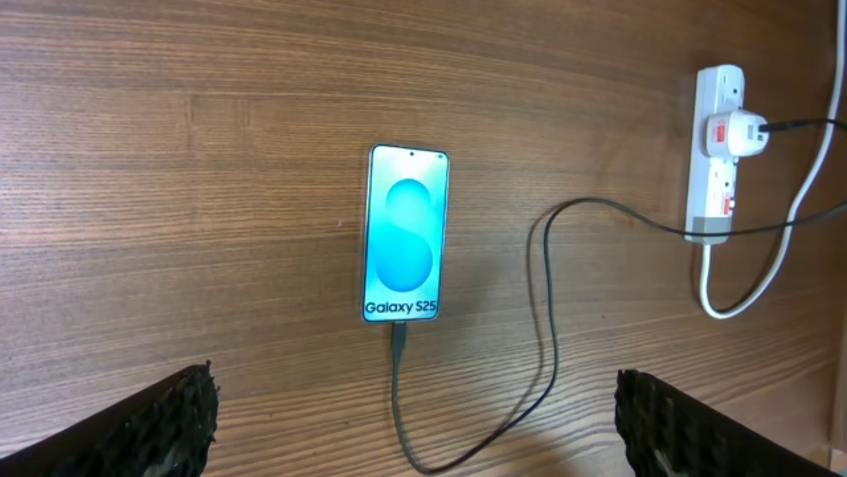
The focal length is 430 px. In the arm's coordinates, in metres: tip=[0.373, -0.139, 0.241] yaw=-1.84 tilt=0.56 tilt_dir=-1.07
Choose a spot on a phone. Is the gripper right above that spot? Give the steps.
Phone: at (410, 171)
Going straight down, the gripper lands at: (287, 258)
Gap right in the picture ≈ 0.098 m
Gap up in the picture ≈ 0.070 m
Picture right, in the arm's axes = (cos(yaw), sin(yaw)) = (cos(-1.84), sin(-1.84)) = (-0.266, -0.964)
Picture up, in the arm's axes = (-sin(yaw), cos(yaw)) = (0.964, -0.266)
Move = gap right × picture right + gap up × picture up = 0.098 × (-0.266, -0.964) + 0.070 × (0.964, -0.266) = (0.041, -0.113) m
Goal = tip + move = (0.373, -0.139) + (0.041, -0.113) = (0.414, -0.252) m
Length of the move = √(0.041² + (-0.113)²) = 0.120 m
Lined up (within 0.02 m)? 0.120 ≥ 0.02, so no
